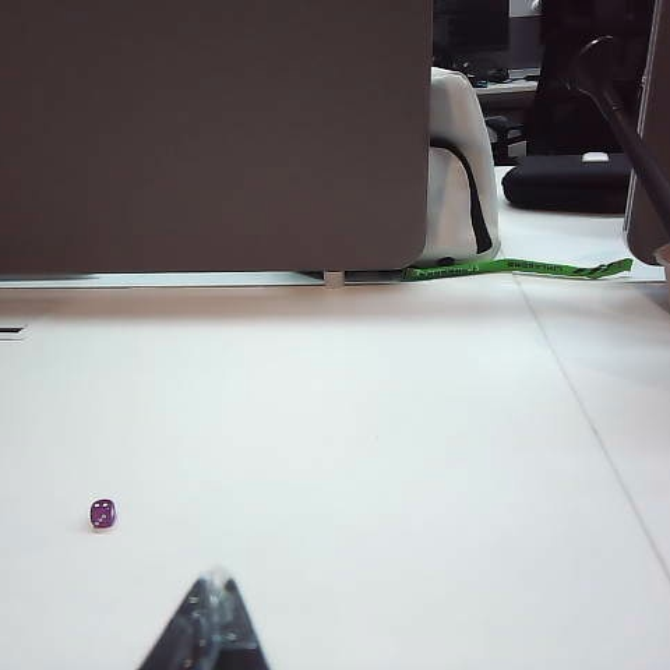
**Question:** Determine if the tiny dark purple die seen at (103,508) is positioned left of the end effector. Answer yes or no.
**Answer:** Yes

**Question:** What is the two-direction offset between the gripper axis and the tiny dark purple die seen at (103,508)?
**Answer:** The sideways and vertical offset from the gripper's axis to the tiny dark purple die seen at (103,508) is 9.5cm left and 19.9cm down.

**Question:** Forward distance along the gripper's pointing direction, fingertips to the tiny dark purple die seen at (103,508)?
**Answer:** The tiny dark purple die seen at (103,508) is 19.8cm ahead.

